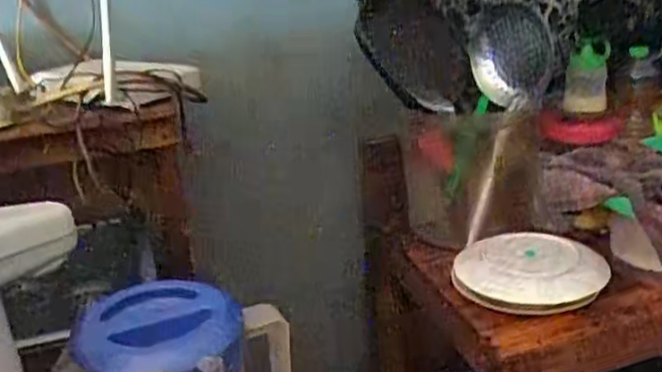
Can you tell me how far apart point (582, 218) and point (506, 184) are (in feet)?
0.416

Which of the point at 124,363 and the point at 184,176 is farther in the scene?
the point at 184,176

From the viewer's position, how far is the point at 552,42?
1222 mm

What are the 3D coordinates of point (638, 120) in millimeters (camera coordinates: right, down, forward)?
(558, -119, 1287)

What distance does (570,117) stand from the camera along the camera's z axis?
1.202 metres

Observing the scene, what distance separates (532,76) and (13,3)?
76.5cm

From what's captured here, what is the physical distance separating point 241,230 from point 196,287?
1.715ft

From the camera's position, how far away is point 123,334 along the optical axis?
531mm

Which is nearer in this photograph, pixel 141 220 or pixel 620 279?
pixel 620 279

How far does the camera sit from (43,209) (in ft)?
1.527

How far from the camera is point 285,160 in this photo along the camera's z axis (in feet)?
3.400

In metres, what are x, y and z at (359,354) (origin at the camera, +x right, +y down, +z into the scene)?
(0.052, 0.311, 1.305)

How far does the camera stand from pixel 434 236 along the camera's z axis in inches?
45.02

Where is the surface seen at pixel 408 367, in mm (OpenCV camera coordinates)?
(145, 339, 1326)

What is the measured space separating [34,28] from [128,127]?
0.951ft

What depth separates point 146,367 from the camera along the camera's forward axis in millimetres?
526

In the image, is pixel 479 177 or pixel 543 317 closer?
pixel 543 317

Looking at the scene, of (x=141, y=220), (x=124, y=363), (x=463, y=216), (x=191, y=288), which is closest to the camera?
(x=124, y=363)

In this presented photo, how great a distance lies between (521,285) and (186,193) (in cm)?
47.0

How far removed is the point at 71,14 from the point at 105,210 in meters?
0.269

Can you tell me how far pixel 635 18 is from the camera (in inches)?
54.20

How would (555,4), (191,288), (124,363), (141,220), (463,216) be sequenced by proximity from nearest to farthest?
(124,363), (191,288), (141,220), (463,216), (555,4)

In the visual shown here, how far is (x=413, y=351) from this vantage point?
1.320m
